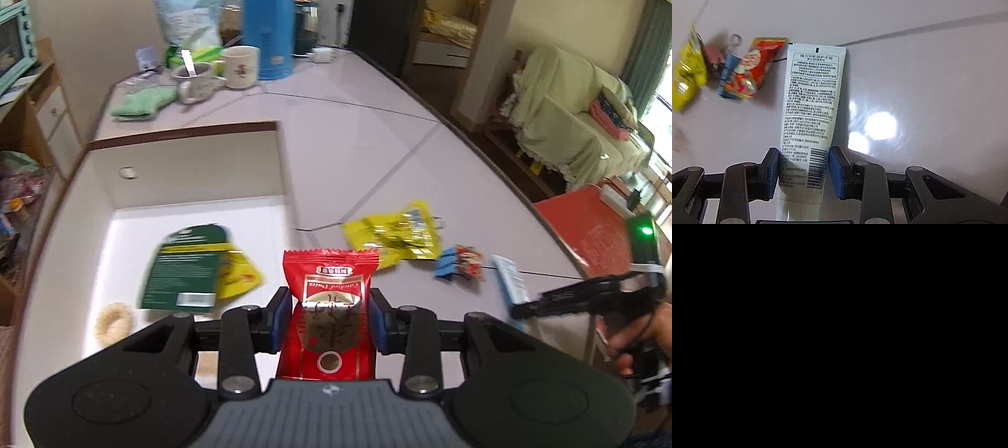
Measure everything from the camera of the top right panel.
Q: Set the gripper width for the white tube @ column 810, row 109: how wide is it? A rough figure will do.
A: 0.03 m, roughly.
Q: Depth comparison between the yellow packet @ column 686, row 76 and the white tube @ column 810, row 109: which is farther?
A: That's the yellow packet.
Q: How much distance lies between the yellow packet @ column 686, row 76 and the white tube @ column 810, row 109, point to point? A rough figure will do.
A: roughly 0.20 m
